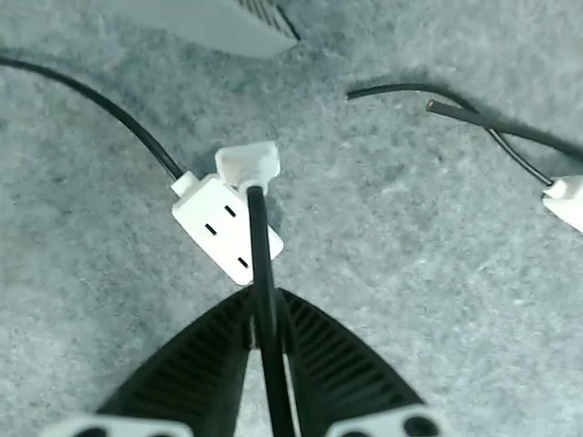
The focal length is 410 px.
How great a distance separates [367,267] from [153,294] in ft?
0.37

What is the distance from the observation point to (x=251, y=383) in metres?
0.22

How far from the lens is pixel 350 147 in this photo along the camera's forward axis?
20.8 centimetres

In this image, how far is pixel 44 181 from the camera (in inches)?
7.44

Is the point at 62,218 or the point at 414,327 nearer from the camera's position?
the point at 62,218

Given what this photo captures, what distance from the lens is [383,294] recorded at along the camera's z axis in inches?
8.93

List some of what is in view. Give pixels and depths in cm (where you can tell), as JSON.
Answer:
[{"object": "black cord", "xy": [258, 247]}, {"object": "outlet block", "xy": [214, 228], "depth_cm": 18.5}]

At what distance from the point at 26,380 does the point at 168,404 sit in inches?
6.67

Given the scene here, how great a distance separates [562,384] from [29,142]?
330mm

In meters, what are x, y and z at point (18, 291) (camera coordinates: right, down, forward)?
(-0.135, 0.035, 0.196)

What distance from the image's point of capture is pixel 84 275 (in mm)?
200

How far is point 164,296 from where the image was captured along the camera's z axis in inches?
8.20

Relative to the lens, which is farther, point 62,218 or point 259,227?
point 62,218

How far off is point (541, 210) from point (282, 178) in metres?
0.15

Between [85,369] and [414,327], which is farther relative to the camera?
[414,327]

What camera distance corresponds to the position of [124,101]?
7.45 inches

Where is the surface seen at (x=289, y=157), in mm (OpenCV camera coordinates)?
(-7, -31, 205)

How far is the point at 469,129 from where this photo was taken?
218 mm
